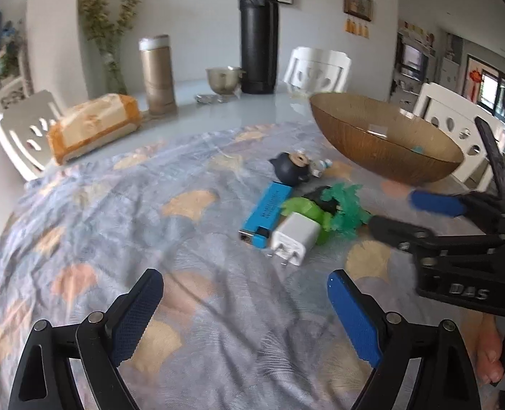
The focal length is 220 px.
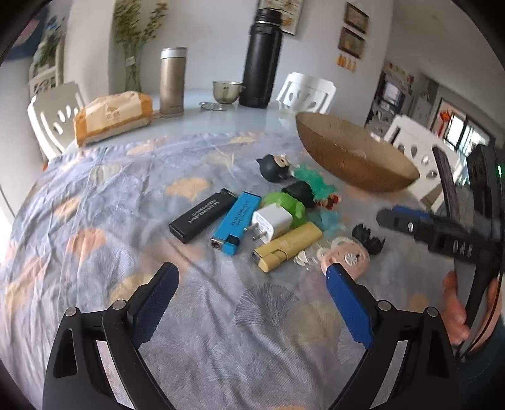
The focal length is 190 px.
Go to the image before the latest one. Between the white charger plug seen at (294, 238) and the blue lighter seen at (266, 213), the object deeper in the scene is the blue lighter.
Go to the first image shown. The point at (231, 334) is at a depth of 5.0 inches.
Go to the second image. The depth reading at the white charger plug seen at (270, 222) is 6.8 inches.
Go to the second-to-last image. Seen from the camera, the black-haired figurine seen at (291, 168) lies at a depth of 8.9 inches.
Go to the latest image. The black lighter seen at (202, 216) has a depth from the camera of 7.3 inches.
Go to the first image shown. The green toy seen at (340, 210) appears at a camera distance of 7.0 inches.
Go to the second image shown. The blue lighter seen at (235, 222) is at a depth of 7.3 inches.
